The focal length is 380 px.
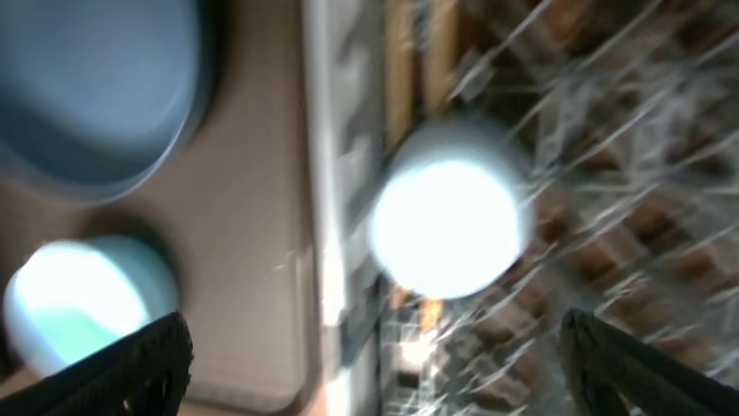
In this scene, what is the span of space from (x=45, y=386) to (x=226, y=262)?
242 millimetres

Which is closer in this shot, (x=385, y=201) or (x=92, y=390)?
(x=92, y=390)

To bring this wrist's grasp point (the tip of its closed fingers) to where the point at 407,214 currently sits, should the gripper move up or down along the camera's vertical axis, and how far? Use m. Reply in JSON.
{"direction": "up", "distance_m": 0.032}

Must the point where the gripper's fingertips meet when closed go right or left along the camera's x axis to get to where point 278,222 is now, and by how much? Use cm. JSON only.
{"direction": "left", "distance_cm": 6.4}

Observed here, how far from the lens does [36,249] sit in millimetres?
339

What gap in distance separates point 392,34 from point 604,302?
20.6cm

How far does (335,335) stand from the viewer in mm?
177

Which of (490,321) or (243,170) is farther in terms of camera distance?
(243,170)

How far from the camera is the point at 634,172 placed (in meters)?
0.208

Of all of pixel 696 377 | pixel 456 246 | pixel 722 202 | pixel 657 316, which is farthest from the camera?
pixel 657 316

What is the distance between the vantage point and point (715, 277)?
0.210m

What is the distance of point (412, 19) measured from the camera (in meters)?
0.207

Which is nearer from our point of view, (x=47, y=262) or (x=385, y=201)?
(x=385, y=201)

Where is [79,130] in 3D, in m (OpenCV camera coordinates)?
(-0.224, -0.059, 0.289)

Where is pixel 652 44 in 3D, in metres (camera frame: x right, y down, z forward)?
(0.146, -0.082, 0.189)

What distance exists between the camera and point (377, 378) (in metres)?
0.271

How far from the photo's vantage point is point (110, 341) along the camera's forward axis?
0.337m

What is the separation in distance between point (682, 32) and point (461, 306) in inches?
7.64

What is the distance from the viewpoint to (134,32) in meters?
0.264

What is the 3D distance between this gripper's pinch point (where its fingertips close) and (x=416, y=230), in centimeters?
5.9

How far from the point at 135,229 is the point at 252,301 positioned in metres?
0.115

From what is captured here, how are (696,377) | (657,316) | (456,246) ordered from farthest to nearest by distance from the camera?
1. (657,316)
2. (456,246)
3. (696,377)

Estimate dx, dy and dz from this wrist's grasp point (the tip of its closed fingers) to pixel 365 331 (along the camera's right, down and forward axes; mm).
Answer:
(0, 34, 112)

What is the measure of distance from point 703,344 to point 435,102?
21.5 cm

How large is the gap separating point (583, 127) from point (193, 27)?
253mm

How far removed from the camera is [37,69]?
0.936 feet

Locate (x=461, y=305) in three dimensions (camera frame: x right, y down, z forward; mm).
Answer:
(65, 68, 254)
